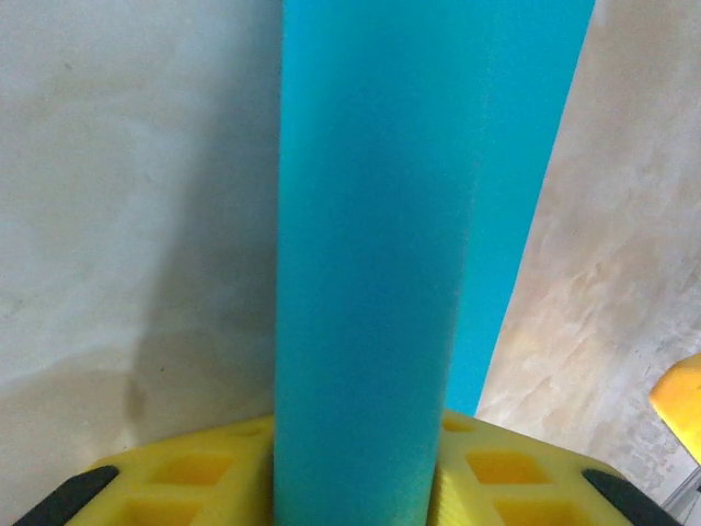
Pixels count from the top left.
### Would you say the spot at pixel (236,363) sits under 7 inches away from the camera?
Yep

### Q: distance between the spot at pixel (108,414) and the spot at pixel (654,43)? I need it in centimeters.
Estimated: 14 centimeters.

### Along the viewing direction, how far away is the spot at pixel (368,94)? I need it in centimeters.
Estimated at 4 centimeters.

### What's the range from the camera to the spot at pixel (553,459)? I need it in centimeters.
That's 7 centimeters.

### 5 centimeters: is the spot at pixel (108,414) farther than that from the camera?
Yep

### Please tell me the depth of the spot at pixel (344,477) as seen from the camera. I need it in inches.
2 inches from the camera.

